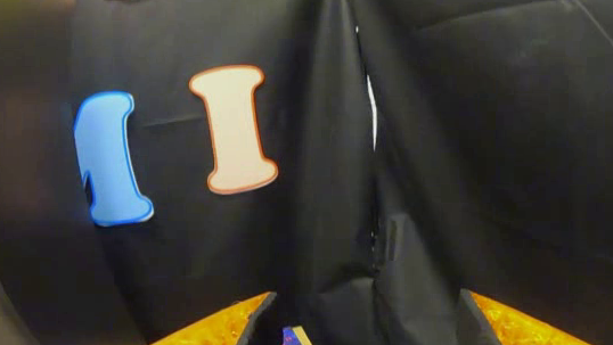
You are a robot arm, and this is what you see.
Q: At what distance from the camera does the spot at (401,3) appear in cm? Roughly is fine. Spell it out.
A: Sixty-two centimetres.
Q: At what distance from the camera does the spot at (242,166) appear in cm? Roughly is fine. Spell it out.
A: Eighty-three centimetres.
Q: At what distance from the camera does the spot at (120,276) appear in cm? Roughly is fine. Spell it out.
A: Seventy-four centimetres.
